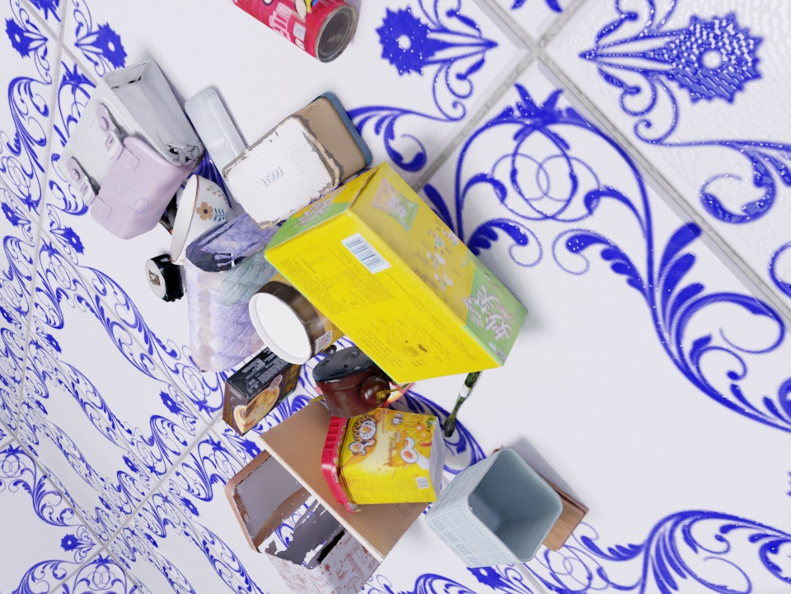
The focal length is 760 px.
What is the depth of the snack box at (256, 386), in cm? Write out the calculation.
Edges: (231, 428), (299, 365)
Real size ≈ 12.7 cm
Size in pixels = √((299 − 231)² + (428 − 365)²) = 93 px
Distance = focal length × real size / size in pixels = 760 × 12.7 / 93 = 103.8 cm
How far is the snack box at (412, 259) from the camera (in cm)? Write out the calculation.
Edges: (321, 197), (492, 369)
Real size ≈ 23.2 cm
Size in pixels = √((492 − 321)² + (369 − 197)²) = 243 px
Distance = focal length × real size / size in pixels = 760 × 23.2 / 243 = 72.6 cm
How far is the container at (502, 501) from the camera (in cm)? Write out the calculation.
Edges: (537, 473), (455, 554)
Real size ≈ 12.5 cm
Size in pixels = √((537 − 455)² + (554 − 473)²) = 115 px
Distance = focal length × real size / size in pixels = 760 × 12.5 / 115 = 82.6 cm
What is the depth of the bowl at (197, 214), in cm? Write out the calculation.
Edges: (169, 253), (226, 198)
Real size ≈ 9.9 cm
Size in pixels = √((226 − 169)² + (253 − 198)²) = 79 px
Distance = focal length × real size / size in pixels = 760 × 9.9 / 79 = 95.2 cm
